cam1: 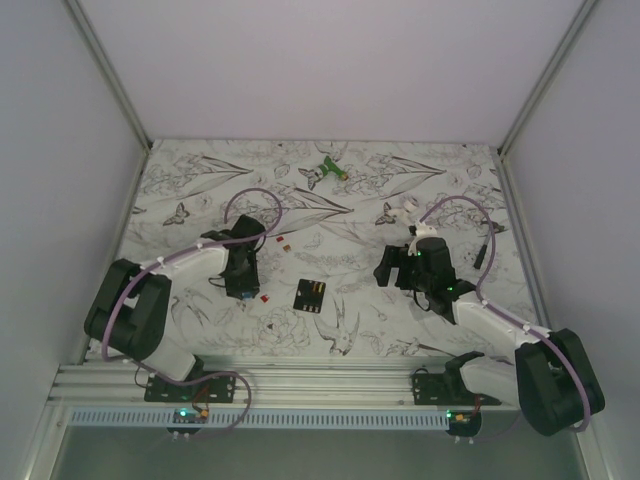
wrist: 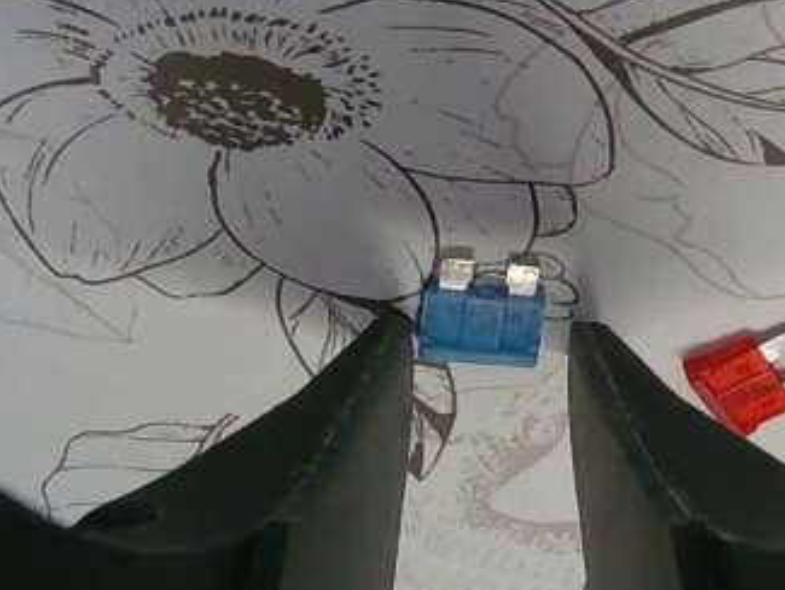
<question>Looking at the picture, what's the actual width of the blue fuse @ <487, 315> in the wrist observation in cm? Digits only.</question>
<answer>1.9</answer>
